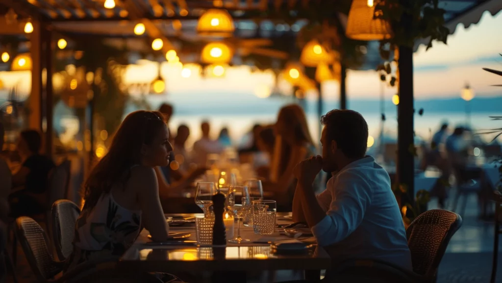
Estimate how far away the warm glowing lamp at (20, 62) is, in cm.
792.6
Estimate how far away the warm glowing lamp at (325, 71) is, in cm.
802.3
